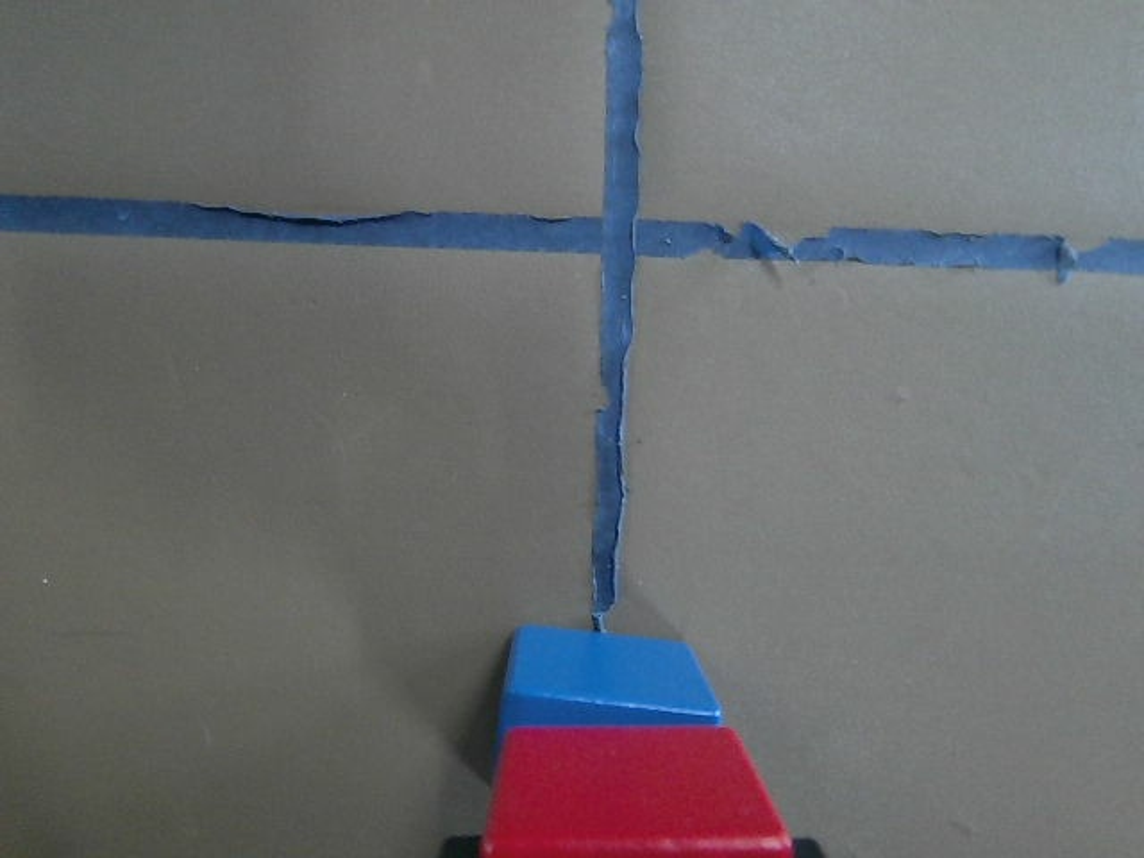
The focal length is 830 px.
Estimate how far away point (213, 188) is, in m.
0.227
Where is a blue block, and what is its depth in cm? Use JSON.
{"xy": [569, 678], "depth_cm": 19.8}
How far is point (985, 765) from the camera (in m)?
0.244
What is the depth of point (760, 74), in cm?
23.0
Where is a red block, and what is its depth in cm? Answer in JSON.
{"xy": [581, 790], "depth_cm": 14.9}
